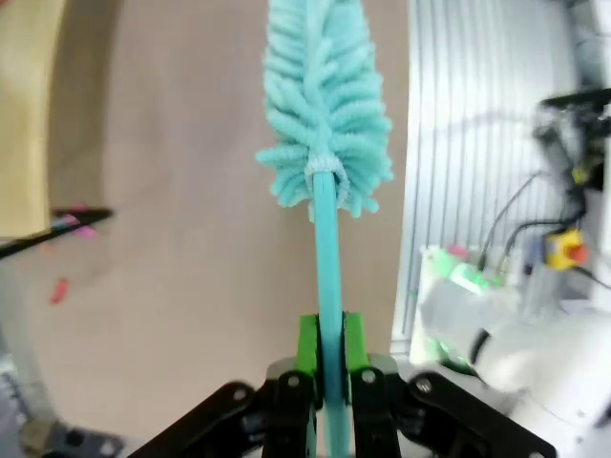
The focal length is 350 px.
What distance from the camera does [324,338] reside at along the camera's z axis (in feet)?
0.426

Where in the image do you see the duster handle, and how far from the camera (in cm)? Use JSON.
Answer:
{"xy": [326, 239], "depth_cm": 13.5}

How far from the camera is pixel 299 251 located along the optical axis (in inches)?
17.65

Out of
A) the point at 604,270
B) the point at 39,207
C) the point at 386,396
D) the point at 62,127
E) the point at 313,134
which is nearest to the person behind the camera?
the point at 386,396

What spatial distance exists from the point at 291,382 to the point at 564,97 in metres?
0.584

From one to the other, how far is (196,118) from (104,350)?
37.2 cm

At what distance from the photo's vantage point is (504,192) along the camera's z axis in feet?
1.992

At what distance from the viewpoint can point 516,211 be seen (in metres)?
0.615

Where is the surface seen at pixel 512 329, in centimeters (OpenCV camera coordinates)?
(28.6, 13.3, 41.8)

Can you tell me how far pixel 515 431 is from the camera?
72 mm

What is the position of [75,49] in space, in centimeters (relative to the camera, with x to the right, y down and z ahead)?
(-33.6, -26.9, 36.6)

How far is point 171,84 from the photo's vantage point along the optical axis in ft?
1.292

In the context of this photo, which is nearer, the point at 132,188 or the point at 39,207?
the point at 39,207

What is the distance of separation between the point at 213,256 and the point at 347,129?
33.6cm

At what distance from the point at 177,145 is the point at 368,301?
1.078 feet

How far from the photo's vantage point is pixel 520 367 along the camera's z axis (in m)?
0.373

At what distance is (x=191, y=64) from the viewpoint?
0.392m

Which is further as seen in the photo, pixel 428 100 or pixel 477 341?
pixel 428 100
